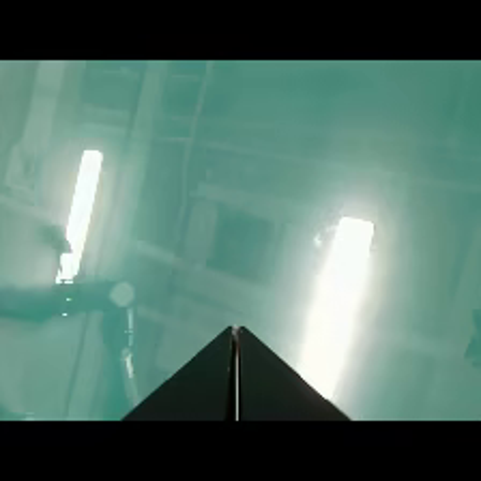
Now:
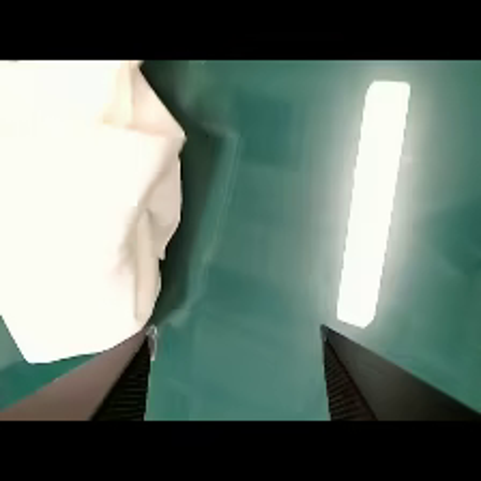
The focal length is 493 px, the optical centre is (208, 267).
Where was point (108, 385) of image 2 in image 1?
on the gripper
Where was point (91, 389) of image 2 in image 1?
on the gripper
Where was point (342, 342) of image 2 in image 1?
on the gripper
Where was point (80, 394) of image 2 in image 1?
on the gripper
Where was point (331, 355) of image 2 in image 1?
on the gripper
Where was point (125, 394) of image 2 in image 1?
on the gripper
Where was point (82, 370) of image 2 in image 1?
on the gripper
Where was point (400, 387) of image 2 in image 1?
on the gripper
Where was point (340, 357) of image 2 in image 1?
on the gripper
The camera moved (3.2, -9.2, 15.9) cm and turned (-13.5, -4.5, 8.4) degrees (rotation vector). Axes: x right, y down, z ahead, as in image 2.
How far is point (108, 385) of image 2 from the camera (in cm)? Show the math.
In image 1: it moves with the camera, so can't triangulate
Depth by eye ≈ 12.5 cm
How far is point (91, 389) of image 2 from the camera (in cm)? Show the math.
In image 1: it moves with the camera, so can't triangulate
Depth by eye ≈ 11.9 cm
